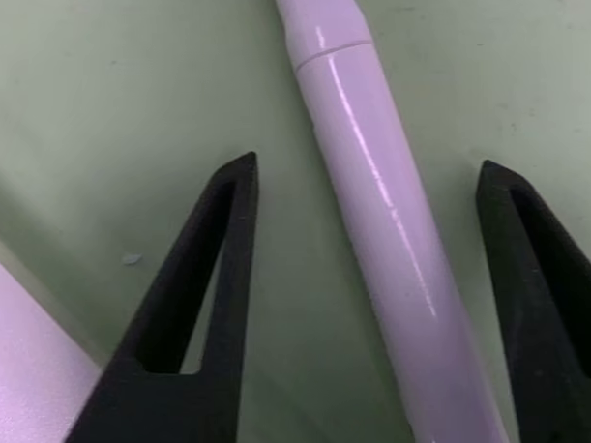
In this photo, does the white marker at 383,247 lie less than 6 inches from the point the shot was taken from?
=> Yes
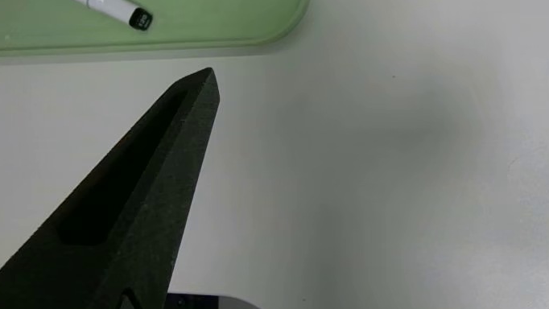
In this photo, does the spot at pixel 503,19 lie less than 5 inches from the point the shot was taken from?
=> No
